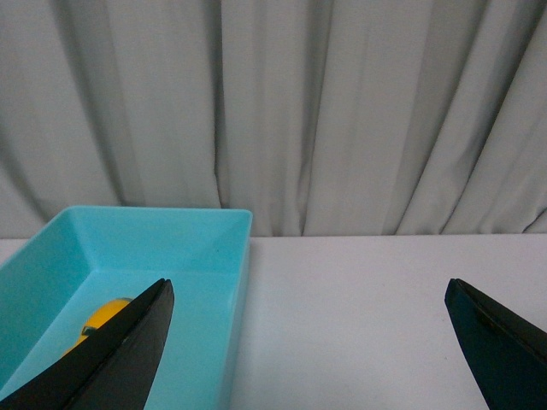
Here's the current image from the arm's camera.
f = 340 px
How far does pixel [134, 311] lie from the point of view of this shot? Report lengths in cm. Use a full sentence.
The estimated depth of pixel [134, 311] from the camera is 8.2 cm.
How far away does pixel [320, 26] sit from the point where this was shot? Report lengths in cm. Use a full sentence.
Along the camera's viewing axis, pixel [320, 26] is 38.4 cm out.
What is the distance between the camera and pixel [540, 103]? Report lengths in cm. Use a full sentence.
In camera coordinates, pixel [540, 103] has a depth of 41.7 cm.
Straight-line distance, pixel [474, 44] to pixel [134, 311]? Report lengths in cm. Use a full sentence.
A straight line from pixel [474, 44] to pixel [134, 311] would be 46.4 cm long.
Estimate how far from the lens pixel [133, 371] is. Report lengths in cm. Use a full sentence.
As far as I can tell, pixel [133, 371] is 7.8 cm from the camera.
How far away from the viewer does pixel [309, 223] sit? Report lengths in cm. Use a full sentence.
From the viewpoint of this photo, pixel [309, 223] is 52.6 cm away.
